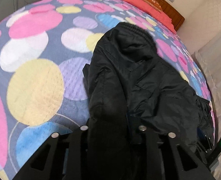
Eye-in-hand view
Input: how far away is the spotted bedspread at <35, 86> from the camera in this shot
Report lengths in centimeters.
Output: Around 11.2 centimeters.
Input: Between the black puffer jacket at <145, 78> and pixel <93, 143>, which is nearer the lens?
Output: Pixel <93, 143>.
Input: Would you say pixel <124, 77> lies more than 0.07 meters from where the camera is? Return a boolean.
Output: True
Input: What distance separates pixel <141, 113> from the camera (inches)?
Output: Around 5.8 inches.
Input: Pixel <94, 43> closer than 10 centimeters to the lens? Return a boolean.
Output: False
